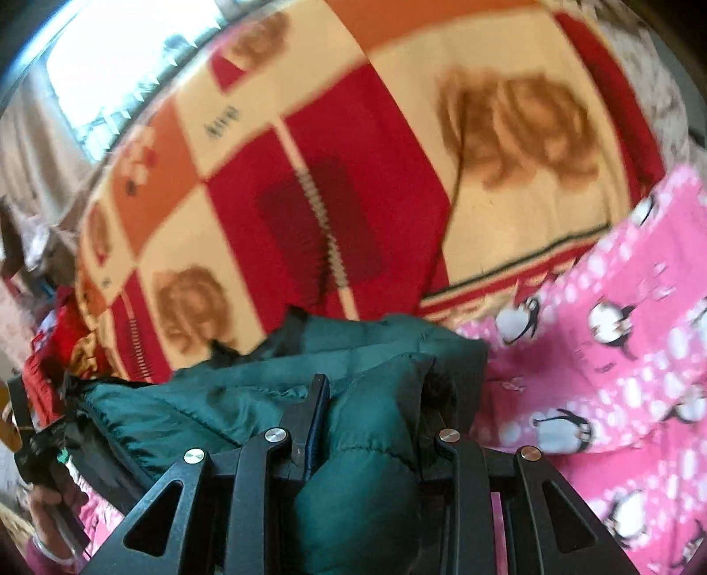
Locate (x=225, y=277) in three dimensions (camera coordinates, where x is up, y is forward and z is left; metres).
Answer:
(0.048, 0.330, 0.173)

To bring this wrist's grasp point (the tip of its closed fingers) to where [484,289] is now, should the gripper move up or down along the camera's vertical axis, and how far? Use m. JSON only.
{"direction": "up", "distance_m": 0.060}

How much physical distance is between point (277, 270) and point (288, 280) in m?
0.019

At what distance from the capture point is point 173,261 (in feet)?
1.147

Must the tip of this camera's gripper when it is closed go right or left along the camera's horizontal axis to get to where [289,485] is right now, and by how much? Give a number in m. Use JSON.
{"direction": "left", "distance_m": 0.021}

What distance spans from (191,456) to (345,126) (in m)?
0.299

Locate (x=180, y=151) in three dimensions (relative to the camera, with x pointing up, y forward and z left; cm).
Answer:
(23.6, 28.3, 25.6)

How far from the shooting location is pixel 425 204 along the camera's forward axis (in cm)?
24.6

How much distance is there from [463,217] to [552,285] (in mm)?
109

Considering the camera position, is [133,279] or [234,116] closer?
[234,116]

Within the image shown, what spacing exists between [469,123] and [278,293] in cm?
29.1

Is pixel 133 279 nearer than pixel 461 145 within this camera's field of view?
No

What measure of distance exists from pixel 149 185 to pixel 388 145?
38.5 centimetres

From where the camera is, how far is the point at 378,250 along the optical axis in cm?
27.2

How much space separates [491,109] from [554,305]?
0.699ft

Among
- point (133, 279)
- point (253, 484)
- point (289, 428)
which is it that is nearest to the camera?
point (253, 484)

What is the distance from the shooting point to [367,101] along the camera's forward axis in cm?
22.1

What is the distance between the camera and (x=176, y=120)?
0.870ft

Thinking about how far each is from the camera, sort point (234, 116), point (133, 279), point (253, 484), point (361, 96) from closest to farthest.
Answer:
point (253, 484), point (361, 96), point (234, 116), point (133, 279)

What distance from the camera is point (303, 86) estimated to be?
0.742 feet

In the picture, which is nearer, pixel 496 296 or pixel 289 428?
pixel 289 428

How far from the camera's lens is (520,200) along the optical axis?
0.721ft

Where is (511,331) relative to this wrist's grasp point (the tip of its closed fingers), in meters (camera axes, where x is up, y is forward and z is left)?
(0.020, 0.091, -0.140)

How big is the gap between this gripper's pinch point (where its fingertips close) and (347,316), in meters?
0.172

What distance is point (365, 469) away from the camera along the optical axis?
0.068 meters

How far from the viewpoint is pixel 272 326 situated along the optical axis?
0.329 meters

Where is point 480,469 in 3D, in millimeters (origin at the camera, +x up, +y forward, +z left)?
(-45, 63, -36)
